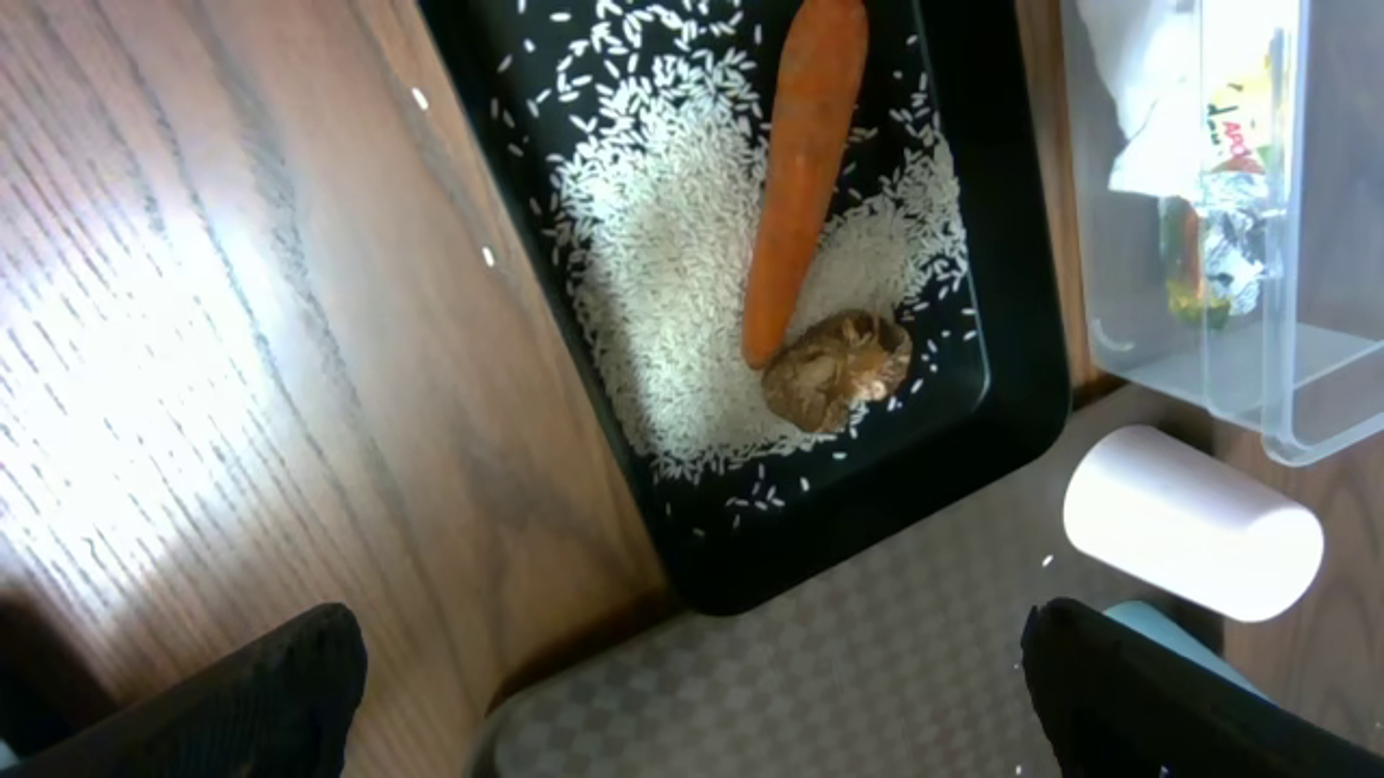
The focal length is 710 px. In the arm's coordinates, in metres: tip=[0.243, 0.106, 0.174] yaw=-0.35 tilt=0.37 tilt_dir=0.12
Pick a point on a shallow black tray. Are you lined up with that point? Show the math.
Shallow black tray: at (935, 450)
Spot straight below the gripper: (533, 345)
Offset right in the image ≈ 0.178 m
Offset up in the image ≈ -0.060 m
Image right, in the arm's axes = (cos(yaw), sin(yaw)) = (cos(-0.35), sin(-0.35)) = (0.939, -0.343)
Image up, in the arm's axes = (-sin(yaw), cos(yaw)) = (0.343, 0.939)
Move = offset right × image right + offset up × image up = 0.178 × (0.939, -0.343) + (-0.060) × (0.343, 0.939) = (0.147, -0.117) m
Goal = tip + move = (0.243, 0.106) + (0.147, -0.117) = (0.390, -0.011) m
Distance to move = √(0.147² + (-0.117)²) = 0.188 m
Lined up (within 0.02 m)? 0.188 ≥ 0.02, so no
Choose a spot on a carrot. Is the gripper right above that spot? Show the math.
Carrot: at (829, 35)
Spot straight below the gripper: (533, 345)
Offset right in the image ≈ 0.100 m
Offset up in the image ≈ 0.108 m
Image right, in the arm's axes = (cos(yaw), sin(yaw)) = (cos(-0.35), sin(-0.35)) = (0.939, -0.343)
Image up, in the arm's axes = (-sin(yaw), cos(yaw)) = (0.343, 0.939)
Move = offset right × image right + offset up × image up = 0.100 × (0.939, -0.343) + 0.108 × (0.343, 0.939) = (0.131, 0.067) m
Goal = tip + move = (0.243, 0.106) + (0.131, 0.067) = (0.374, 0.173) m
Distance to move = √(0.131² + 0.067²) = 0.147 m
Lined up (within 0.02 m)? 0.147 ≥ 0.02, so no
